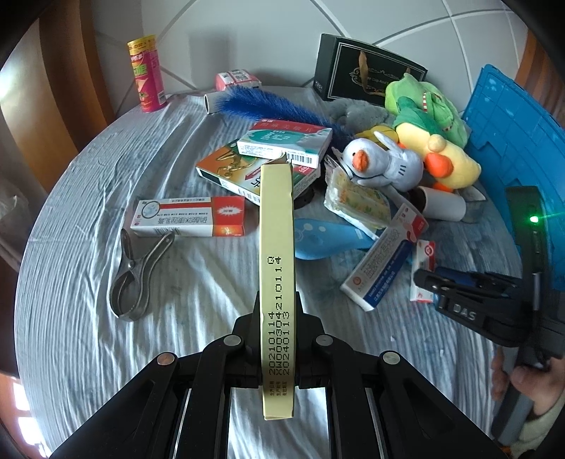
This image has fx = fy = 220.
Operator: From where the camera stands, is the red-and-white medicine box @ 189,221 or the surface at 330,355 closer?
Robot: the surface at 330,355
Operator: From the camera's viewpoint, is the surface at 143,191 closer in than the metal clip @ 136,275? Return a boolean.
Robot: false
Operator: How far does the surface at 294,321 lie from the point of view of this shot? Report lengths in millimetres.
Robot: around 67 mm
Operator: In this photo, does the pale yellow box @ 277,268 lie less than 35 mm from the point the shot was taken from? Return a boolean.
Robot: false
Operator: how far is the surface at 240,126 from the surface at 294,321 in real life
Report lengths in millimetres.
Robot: around 374 mm
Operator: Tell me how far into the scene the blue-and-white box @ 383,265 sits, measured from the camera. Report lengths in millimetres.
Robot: around 198 mm
